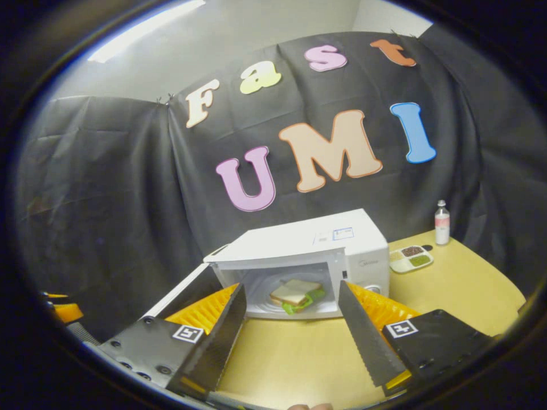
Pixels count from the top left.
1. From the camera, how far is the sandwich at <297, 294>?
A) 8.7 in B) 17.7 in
B
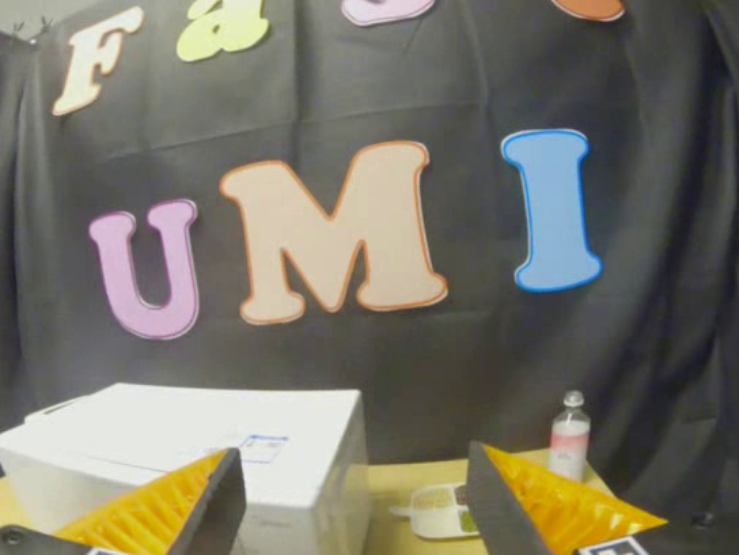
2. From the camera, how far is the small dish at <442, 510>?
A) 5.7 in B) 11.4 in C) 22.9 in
C
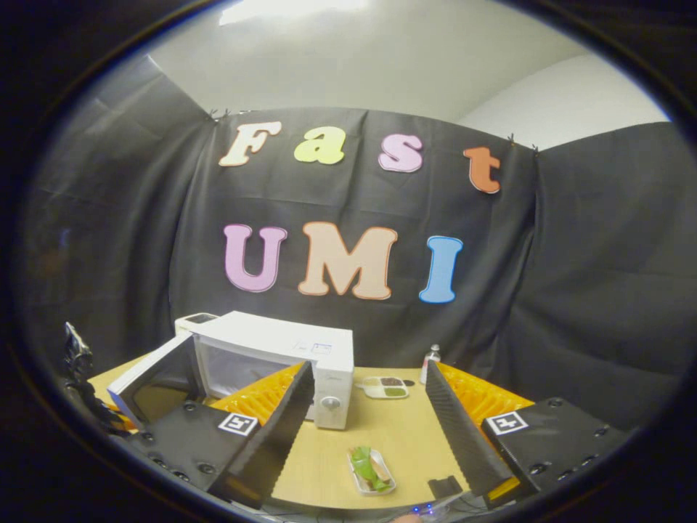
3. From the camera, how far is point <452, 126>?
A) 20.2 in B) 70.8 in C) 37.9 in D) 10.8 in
C
